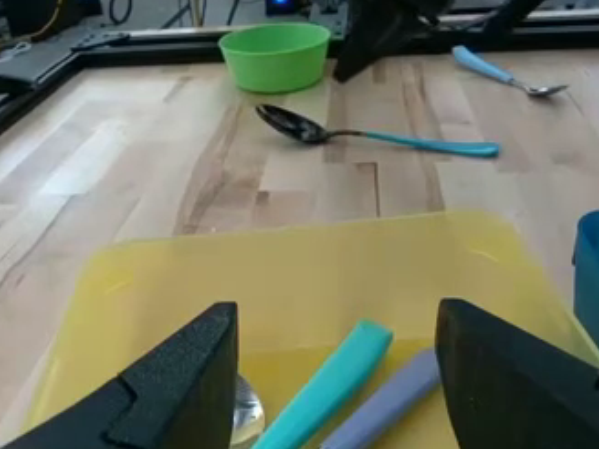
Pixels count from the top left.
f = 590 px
Prompt: the yellow tray seen at (241,281) less than 0.07 m from the end effector fingertips
Response: nope

